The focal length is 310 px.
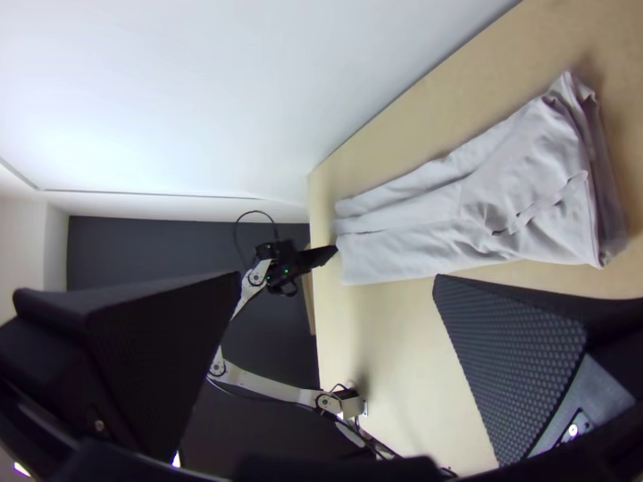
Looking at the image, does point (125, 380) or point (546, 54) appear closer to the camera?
point (125, 380)

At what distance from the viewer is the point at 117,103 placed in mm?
505

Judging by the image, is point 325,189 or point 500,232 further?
point 325,189

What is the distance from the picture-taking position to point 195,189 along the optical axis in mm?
1153

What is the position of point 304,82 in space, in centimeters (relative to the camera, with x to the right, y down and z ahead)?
(-3.6, -30.0, 52.9)

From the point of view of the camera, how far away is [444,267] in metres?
0.45

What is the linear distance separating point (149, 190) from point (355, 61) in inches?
40.25

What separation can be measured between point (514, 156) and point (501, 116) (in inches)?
2.58

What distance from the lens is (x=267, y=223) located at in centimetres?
195.7

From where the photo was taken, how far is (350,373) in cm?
76.3

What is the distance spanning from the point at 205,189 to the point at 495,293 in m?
1.22

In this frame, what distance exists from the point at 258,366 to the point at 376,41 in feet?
5.91

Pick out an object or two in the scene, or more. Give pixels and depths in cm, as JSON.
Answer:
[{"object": "shirt", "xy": [483, 197], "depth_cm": 37.1}]

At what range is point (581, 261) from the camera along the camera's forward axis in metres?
0.24

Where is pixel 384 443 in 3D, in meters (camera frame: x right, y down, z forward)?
(0.138, 0.486, 0.601)

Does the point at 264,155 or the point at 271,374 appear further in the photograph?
the point at 271,374

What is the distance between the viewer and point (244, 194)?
49.49 inches

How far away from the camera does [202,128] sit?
67.9 cm
